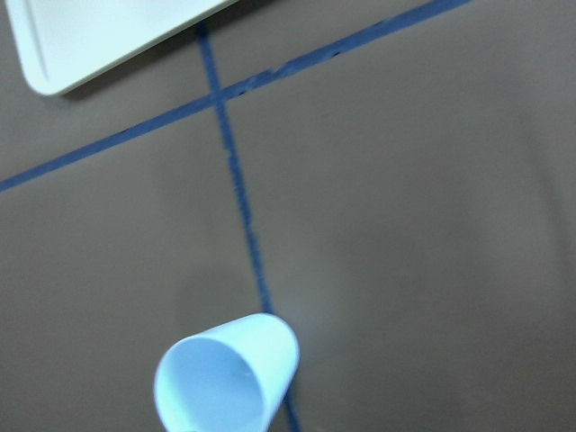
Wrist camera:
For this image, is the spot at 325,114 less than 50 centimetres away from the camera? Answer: yes
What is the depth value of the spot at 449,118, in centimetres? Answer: approximately 27.3 centimetres
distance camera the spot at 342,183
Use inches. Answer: approximately 11.8 inches
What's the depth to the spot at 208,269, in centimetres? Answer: approximately 34.0 centimetres
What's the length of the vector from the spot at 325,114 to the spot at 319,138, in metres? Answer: approximately 0.017 metres
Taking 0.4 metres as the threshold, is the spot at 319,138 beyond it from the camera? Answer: no
